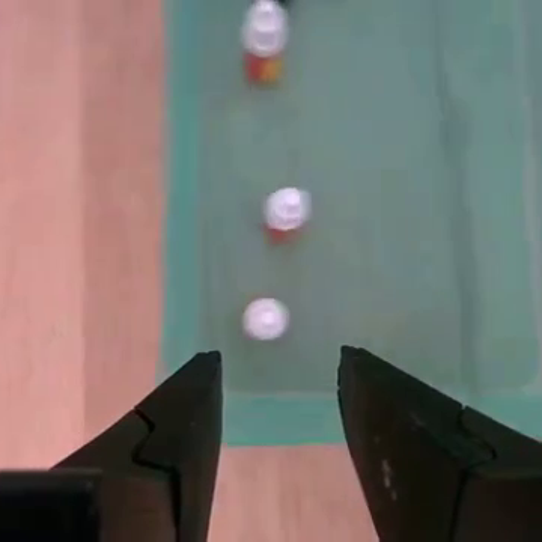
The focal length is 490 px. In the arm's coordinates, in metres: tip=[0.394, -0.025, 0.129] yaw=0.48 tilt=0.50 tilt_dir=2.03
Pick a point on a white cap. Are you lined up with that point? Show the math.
White cap: pixel (265, 313)
Spot straight below the gripper: (250, 355)
Offset right in the picture: about 0.007 m
Offset up in the picture: about 0.019 m
Picture right, in the arm's axes = (cos(yaw), sin(yaw)) = (cos(0.48), sin(0.48)) = (0.887, 0.462)
Picture up, in the arm's axes = (-sin(yaw), cos(yaw)) = (-0.462, 0.887)
Move = offset right * picture right + offset up * picture up = 0.007 * (0.887, 0.462) + 0.019 * (-0.462, 0.887) = (-0.003, 0.020) m
Target = tip + move = (0.394, -0.025) + (-0.003, 0.020) = (0.391, -0.005) m
Length of the move = sqrt((-0.003)^2 + 0.020^2) = 0.02022 m
Lined up (within 0.02 m)? 0.02022 >= 0.02, so no
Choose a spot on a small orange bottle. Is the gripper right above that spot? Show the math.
Small orange bottle: pixel (265, 24)
Spot straight below the gripper: (250, 355)
Offset right in the picture: about 0.009 m
Offset up in the picture: about 0.160 m
Picture right, in the arm's axes = (cos(yaw), sin(yaw)) = (cos(0.48), sin(0.48)) = (0.887, 0.462)
Picture up, in the arm's axes = (-sin(yaw), cos(yaw)) = (-0.462, 0.887)
Move = offset right * picture right + offset up * picture up = 0.009 * (0.887, 0.462) + 0.160 * (-0.462, 0.887) = (-0.066, 0.146) m
Target = tip + move = (0.394, -0.025) + (-0.066, 0.146) = (0.328, 0.121) m
Length of the move = sqrt((-0.066)^2 + 0.146^2) = 0.160 m
Lined up (within 0.02 m)? 0.160 >= 0.02, so no
